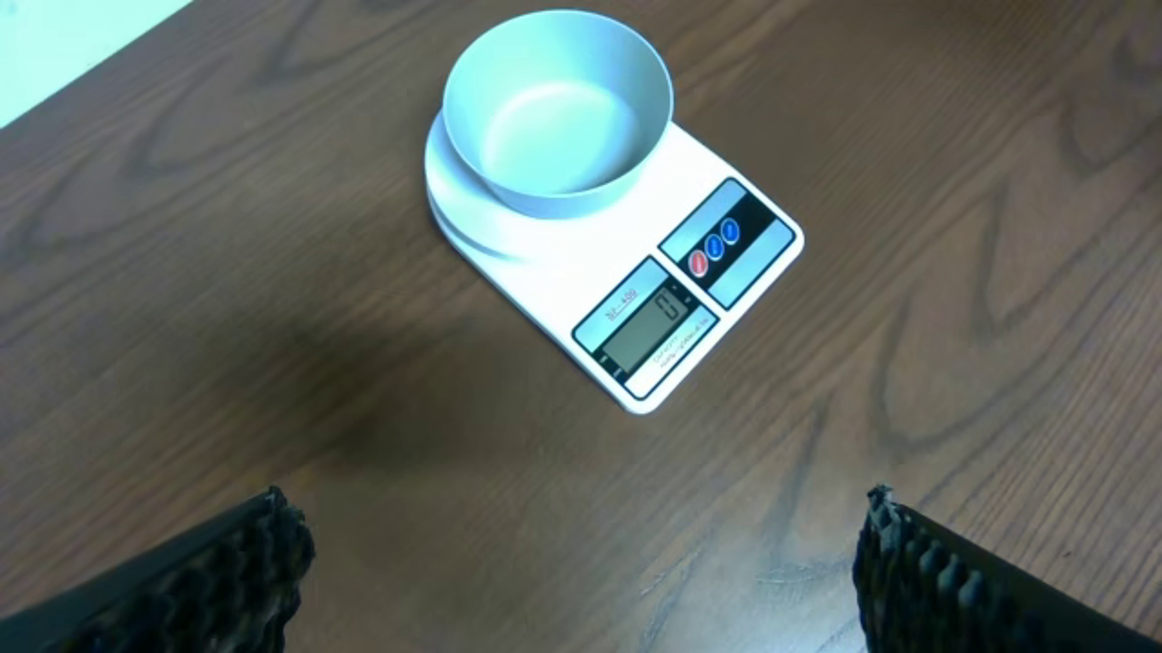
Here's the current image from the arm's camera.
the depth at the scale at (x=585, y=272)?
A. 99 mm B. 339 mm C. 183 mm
B

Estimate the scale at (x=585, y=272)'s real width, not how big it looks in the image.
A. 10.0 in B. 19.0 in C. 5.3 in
C

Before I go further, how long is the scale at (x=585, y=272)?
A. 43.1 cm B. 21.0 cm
B

